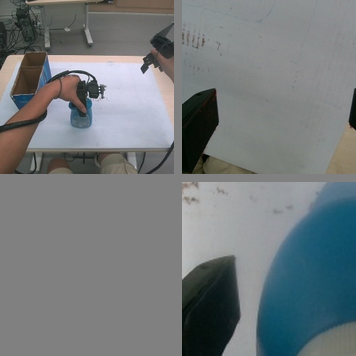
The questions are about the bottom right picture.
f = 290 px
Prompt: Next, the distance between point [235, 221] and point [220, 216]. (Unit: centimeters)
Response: Approx. 1.2 centimeters

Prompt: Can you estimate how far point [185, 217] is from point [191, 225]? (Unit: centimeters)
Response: Approx. 0.8 centimeters

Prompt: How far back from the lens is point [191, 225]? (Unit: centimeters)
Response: Approx. 24.5 centimeters

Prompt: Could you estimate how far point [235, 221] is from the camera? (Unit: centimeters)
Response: Approx. 23.8 centimeters

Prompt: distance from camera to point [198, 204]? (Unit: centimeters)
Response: Approx. 23.9 centimeters

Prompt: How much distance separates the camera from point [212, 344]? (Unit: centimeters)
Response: Approx. 8.6 centimeters

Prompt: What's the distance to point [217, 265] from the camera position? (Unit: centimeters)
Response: Approx. 9.6 centimeters

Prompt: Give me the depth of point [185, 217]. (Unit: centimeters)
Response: Approx. 24.4 centimeters

